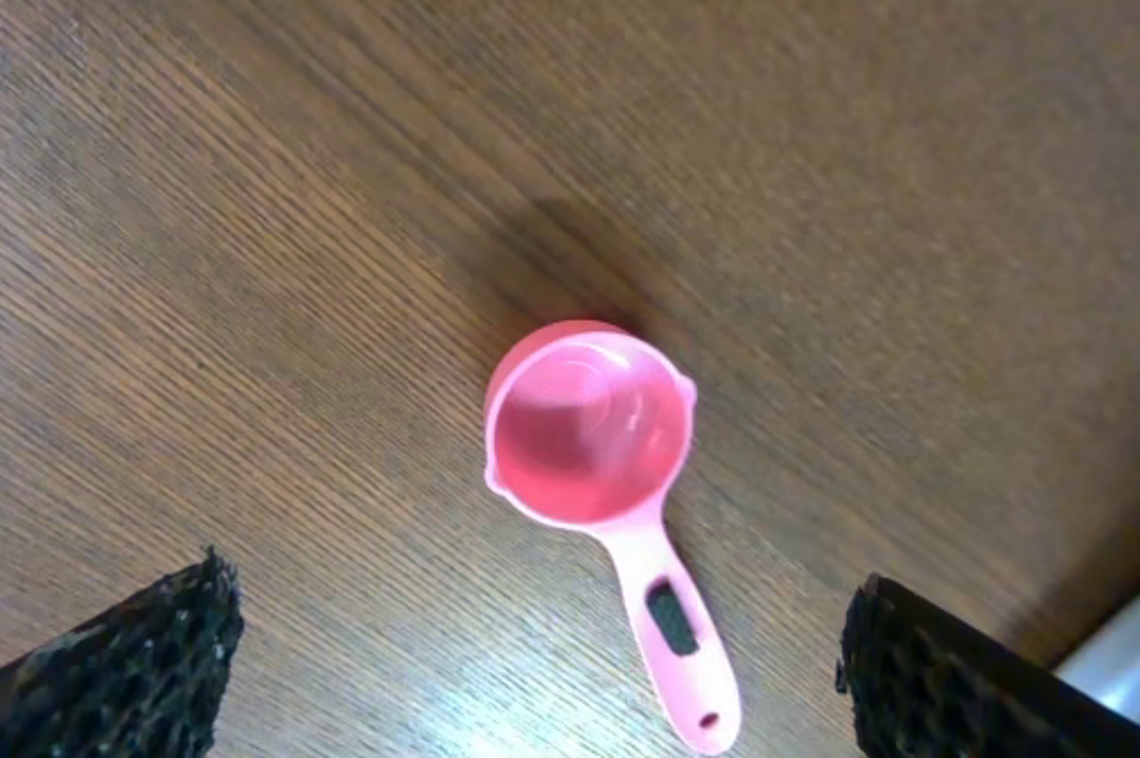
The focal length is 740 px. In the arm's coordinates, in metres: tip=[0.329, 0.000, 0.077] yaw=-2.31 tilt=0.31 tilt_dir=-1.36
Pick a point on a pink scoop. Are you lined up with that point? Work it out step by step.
Pink scoop: pixel (590, 395)
Where the gripper would land: (495, 449)
Offset right in the picture: about 0.026 m
Offset up in the picture: about 0.005 m
Picture right, in the arm's axes = (cos(yaw), sin(yaw)) = (cos(-2.31), sin(-2.31)) = (-0.674, -0.739)
Picture up, in the arm's axes = (-sin(yaw), cos(yaw)) = (0.739, -0.674)
Move = offset right * picture right + offset up * picture up = 0.026 * (-0.674, -0.739) + 0.005 * (0.739, -0.674) = (-0.014, -0.023) m
Target = tip + move = (0.329, 0.000) + (-0.014, -0.023) = (0.315, -0.023) m
Distance to move = sqrt((-0.014)^2 + (-0.023)^2) = 0.027 m
Lined up (within 0.02 m)? 0.027 >= 0.02, so no
